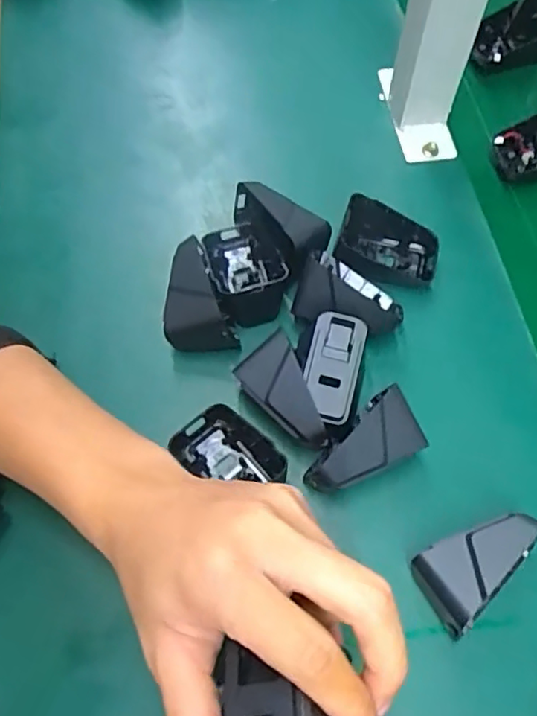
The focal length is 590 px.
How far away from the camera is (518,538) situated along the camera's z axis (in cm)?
30.0

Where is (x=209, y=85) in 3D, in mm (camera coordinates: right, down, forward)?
(-49, -227, 498)

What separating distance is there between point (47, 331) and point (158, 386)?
0.086 meters

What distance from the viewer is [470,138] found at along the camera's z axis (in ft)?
1.672

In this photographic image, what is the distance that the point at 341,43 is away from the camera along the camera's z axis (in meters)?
0.520

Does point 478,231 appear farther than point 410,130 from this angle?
No

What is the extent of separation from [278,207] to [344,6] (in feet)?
0.887

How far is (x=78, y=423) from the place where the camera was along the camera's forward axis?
29.2cm

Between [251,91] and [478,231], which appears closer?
[478,231]

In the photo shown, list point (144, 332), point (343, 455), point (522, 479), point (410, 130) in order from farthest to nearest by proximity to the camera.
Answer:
point (410, 130) > point (144, 332) > point (522, 479) > point (343, 455)

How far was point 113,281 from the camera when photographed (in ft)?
1.376

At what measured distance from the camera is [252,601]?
0.655 ft

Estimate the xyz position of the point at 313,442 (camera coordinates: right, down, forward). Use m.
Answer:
(0.025, 0.047, 0.328)

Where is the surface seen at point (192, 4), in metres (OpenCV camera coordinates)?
(-0.068, -0.314, 0.534)

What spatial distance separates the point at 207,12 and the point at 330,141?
0.178m

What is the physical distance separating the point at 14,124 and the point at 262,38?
0.739 feet

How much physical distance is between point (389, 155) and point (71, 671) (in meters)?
0.411

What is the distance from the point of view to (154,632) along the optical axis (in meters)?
0.216

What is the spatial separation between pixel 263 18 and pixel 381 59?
0.115m

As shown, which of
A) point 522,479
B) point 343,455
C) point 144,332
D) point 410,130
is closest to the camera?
point 343,455

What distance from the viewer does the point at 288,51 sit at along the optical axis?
521 millimetres

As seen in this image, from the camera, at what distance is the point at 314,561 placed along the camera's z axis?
208 millimetres

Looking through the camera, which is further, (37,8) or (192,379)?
(37,8)
